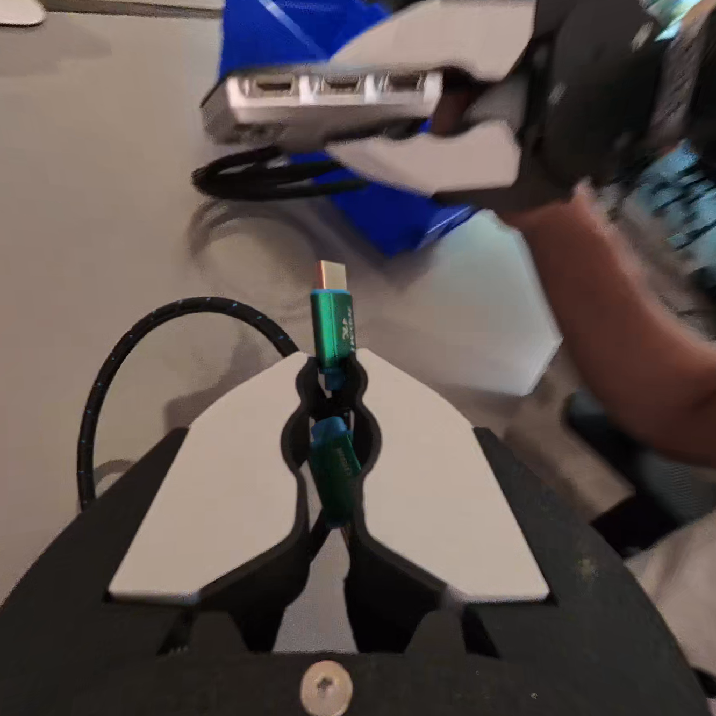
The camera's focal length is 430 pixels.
<question>Tell me how far into the scene the point at (223, 553) sits, measured from the camera. Report lengths in millimeters. Tell me briefly.</question>
<answer>The depth is 65 mm.</answer>
<question>What is the depth value of the point at (391, 288) (millimeters)? Tell me briefly.</question>
<answer>426 mm, roughly.</answer>
<question>Figure out whether the point at (180, 185) or the point at (422, 441) is nearer the camera. Tell me briefly.</question>
<answer>Going with the point at (422, 441).</answer>
<question>Identify the one closer to the camera: the point at (372, 269) or the point at (168, 324). Tell me briefly.</question>
<answer>Should be the point at (168, 324).</answer>
<question>how far away is the point at (422, 441) from the point at (180, 185)
Report lengths in millimeters. Tell me briefly.</question>
<answer>Approximately 360 mm.</answer>
<question>i need the depth for the point at (623, 214)
Report lengths in millimeters. Tell me briefly.</question>
<answer>Approximately 3273 mm.</answer>
